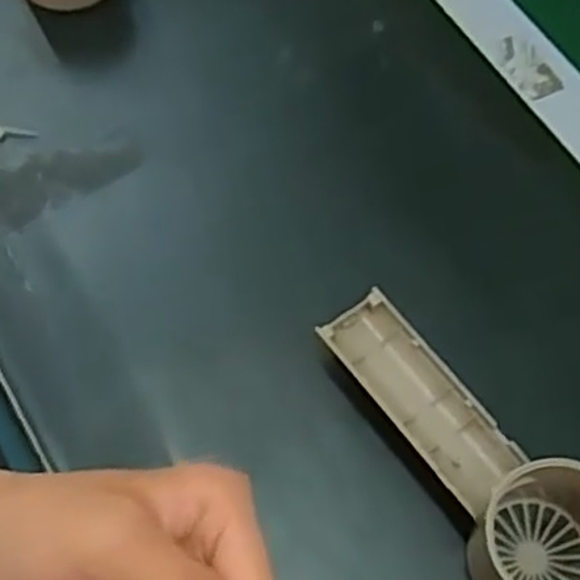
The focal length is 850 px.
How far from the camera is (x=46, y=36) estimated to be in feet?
1.616

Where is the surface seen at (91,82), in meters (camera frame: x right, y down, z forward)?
(-0.106, -0.111, 0.476)

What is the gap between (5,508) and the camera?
250 millimetres

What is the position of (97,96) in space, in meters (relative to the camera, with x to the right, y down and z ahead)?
(-0.101, -0.102, 0.470)

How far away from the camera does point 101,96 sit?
470 mm

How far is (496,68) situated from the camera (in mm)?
480

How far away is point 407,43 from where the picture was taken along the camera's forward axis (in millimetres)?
482

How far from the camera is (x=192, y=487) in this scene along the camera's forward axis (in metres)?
0.257

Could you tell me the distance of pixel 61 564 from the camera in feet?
0.746

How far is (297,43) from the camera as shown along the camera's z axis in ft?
1.575

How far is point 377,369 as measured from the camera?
0.371m

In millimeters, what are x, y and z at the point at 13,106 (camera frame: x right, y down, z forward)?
(-144, -95, 466)

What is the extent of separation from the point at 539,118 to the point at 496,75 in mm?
36
